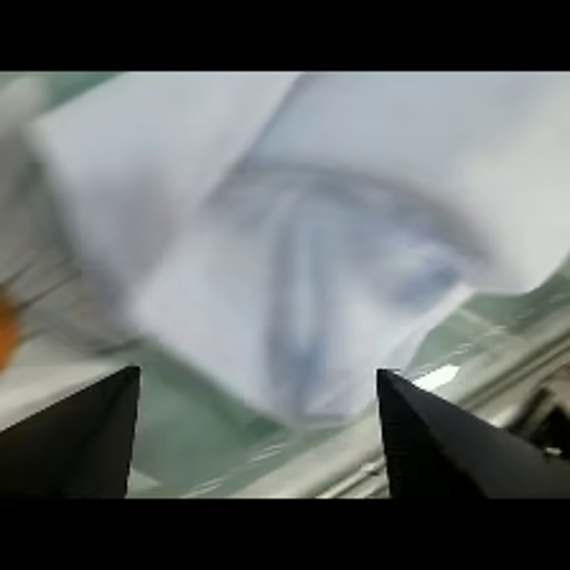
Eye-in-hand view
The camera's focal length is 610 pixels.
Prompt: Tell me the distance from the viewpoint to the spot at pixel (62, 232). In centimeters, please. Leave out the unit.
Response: 13.7

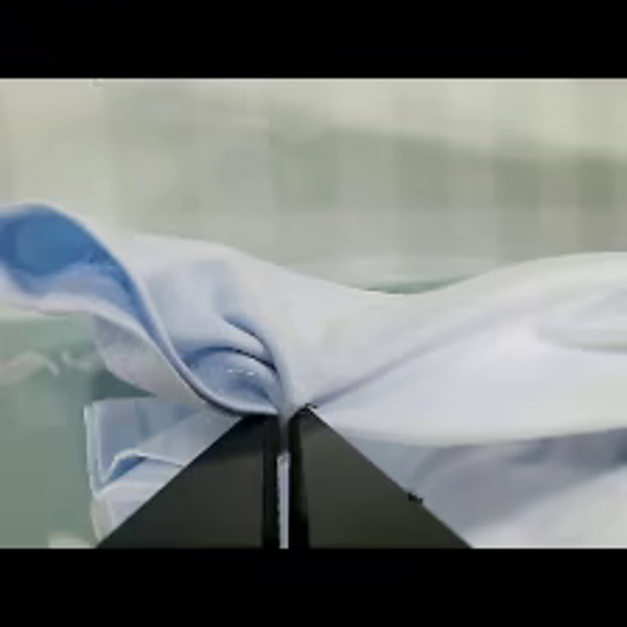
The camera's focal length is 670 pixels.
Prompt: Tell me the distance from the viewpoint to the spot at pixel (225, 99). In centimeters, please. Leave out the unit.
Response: 31.0

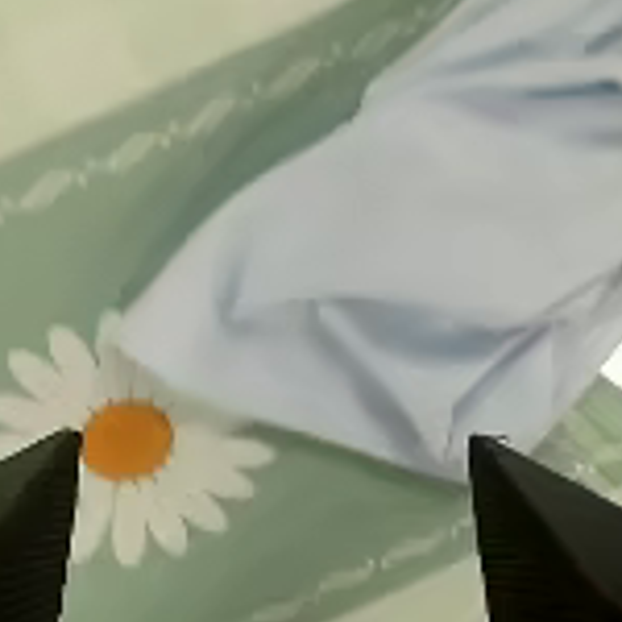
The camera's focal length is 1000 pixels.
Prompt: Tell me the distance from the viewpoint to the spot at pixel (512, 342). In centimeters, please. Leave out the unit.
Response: 43.1

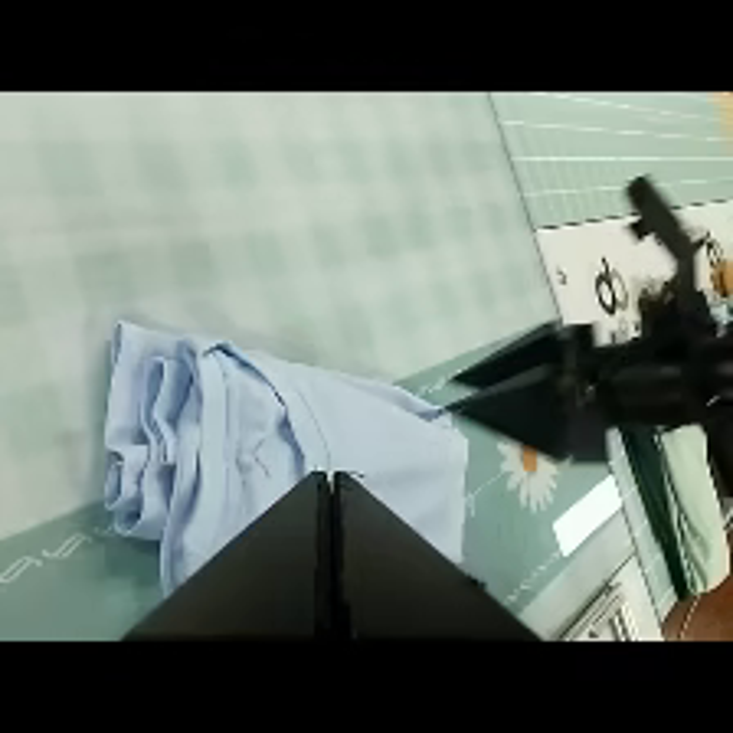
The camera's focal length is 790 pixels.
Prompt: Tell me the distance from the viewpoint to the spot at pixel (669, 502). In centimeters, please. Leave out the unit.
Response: 105.9

